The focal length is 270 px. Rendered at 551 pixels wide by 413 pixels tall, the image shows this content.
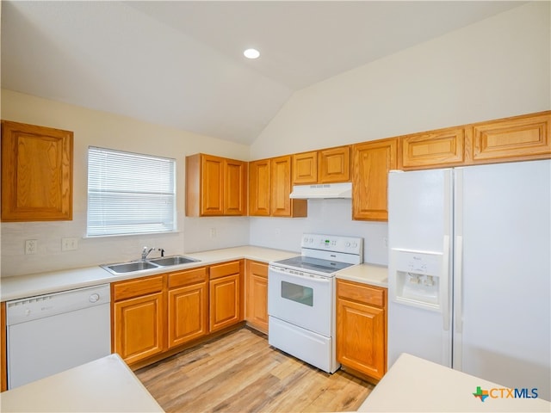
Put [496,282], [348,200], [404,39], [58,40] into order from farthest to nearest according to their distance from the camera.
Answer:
1. [348,200]
2. [404,39]
3. [58,40]
4. [496,282]

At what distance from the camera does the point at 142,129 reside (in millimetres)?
3084

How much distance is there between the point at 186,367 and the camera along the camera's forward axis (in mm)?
2572

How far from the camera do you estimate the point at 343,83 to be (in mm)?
3078

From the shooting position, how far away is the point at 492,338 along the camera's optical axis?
1.65 metres

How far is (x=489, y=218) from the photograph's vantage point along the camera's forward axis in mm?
1677

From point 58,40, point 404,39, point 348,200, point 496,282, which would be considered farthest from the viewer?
point 348,200

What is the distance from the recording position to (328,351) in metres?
2.44

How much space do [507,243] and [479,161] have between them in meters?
0.65

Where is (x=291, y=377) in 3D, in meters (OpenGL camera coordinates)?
(0.14, -1.54, -2.44)

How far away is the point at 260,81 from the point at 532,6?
2.37 m

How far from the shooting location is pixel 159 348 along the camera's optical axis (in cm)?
260

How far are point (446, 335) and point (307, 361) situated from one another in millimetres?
1313

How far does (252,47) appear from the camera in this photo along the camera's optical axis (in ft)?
8.38

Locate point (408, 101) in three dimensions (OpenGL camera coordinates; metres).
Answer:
(1.30, 1.02, -2.65)

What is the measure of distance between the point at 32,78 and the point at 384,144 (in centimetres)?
306

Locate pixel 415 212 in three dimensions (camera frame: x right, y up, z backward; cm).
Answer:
(102, -4, -198)

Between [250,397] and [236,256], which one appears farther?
[236,256]

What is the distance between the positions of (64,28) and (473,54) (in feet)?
10.6

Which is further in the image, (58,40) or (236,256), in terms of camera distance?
(236,256)

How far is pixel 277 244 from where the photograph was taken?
3820mm

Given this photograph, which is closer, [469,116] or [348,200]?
[469,116]

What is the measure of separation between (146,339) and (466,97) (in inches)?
140
